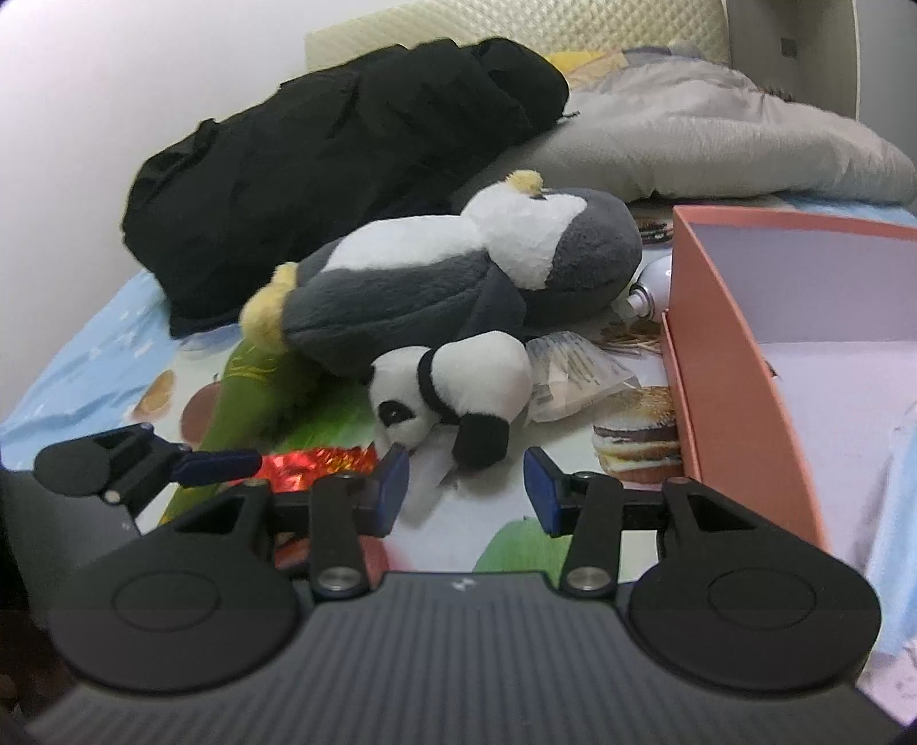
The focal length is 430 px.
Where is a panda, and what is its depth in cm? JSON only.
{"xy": [453, 396], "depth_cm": 24.1}
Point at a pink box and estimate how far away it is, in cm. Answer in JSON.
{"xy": [739, 367], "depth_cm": 14.9}
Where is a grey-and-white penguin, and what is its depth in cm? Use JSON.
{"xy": [458, 281], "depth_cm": 28.8}
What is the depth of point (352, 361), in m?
0.278
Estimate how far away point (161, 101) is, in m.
1.157
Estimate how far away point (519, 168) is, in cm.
43.9
